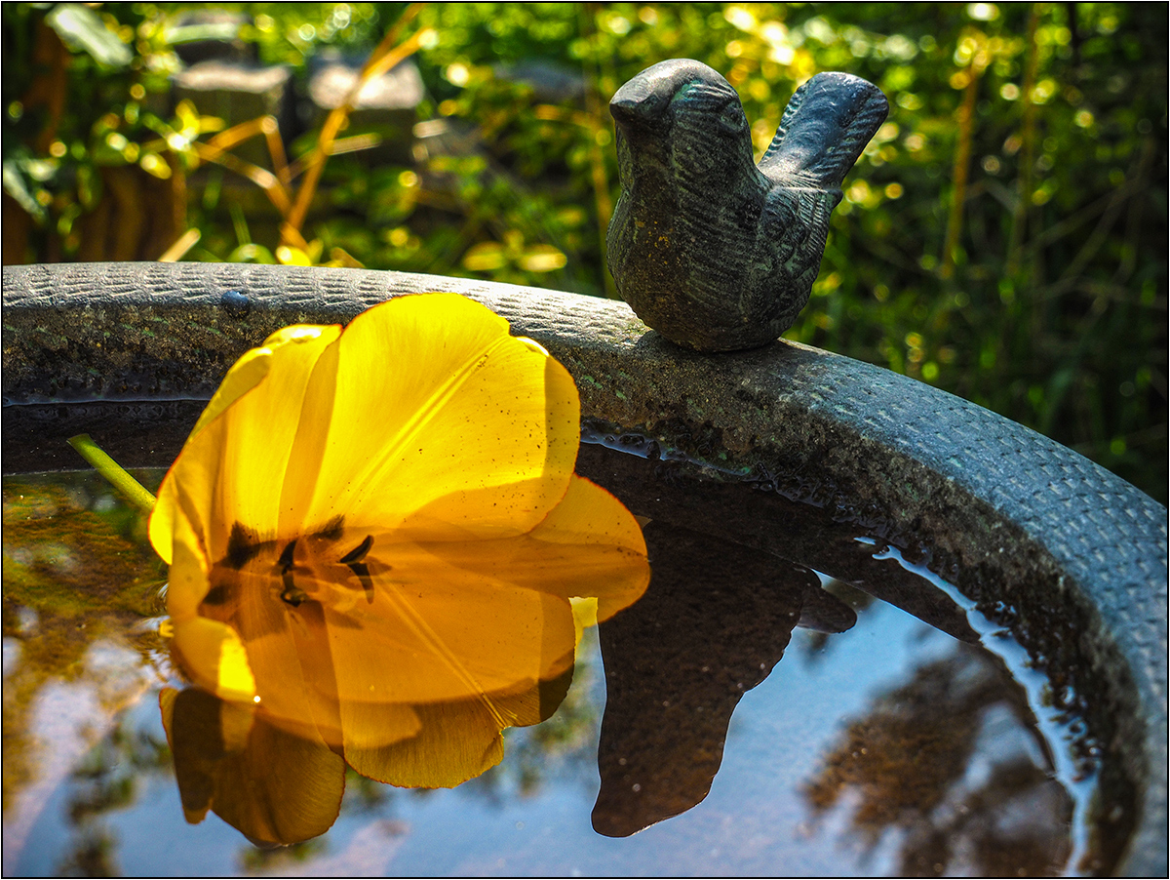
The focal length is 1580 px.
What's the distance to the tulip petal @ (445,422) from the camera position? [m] about 0.333 m
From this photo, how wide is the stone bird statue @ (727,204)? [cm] about 7.4 cm
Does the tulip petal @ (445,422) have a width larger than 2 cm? yes
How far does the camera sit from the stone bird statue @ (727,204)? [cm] about 38.6 cm
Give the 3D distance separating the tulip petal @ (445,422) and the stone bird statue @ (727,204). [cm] about 9.9 cm
